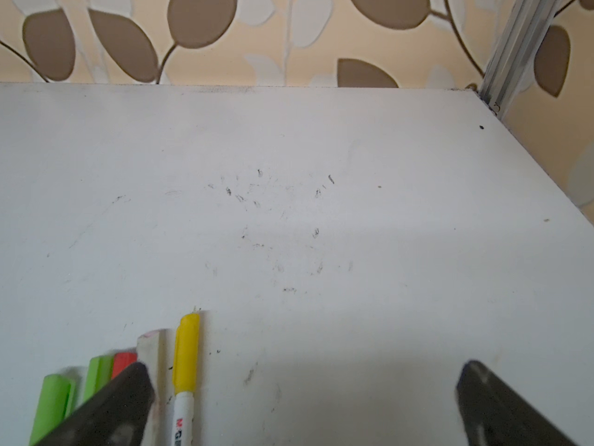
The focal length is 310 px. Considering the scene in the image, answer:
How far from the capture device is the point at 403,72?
0.48m

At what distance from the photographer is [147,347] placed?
0.19m

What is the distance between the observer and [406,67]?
475mm

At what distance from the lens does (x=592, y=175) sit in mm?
327

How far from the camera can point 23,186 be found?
29.6cm

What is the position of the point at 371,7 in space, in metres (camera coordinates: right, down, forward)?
(0.104, -0.282, 0.423)

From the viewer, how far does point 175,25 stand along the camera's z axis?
1.364 feet

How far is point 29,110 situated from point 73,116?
0.206 ft

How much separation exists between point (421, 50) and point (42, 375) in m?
0.54

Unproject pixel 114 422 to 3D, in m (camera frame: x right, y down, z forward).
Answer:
(-0.047, 0.048, 0.084)

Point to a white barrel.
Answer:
[181,434]

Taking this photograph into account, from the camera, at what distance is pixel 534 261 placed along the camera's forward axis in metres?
0.25

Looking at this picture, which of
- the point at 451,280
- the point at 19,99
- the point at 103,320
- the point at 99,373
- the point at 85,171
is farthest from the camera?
the point at 19,99

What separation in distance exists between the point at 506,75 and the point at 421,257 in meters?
0.35

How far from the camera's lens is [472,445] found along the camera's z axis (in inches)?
3.86

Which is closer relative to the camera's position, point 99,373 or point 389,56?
point 99,373

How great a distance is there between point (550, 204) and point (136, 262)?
1.191 ft

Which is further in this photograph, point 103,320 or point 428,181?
point 428,181
